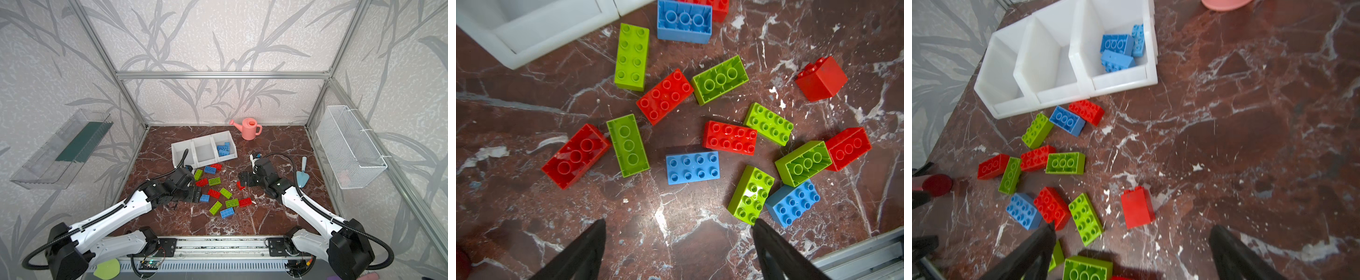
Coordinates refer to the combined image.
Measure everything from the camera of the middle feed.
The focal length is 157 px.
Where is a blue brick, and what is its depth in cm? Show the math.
Position in the image: (692, 166)
Opposite edges: (666, 170), (719, 165)
Size in the image = sqrt((719 - 666)^2 + (170 - 165)^2) = 53 px
True size ≈ 6.4 cm
Depth = focal length * true size / size in the image = 157 * 6.4 / 53 = 19.0 cm
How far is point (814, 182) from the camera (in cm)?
23.3
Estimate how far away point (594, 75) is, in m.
0.190
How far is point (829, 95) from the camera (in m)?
0.202
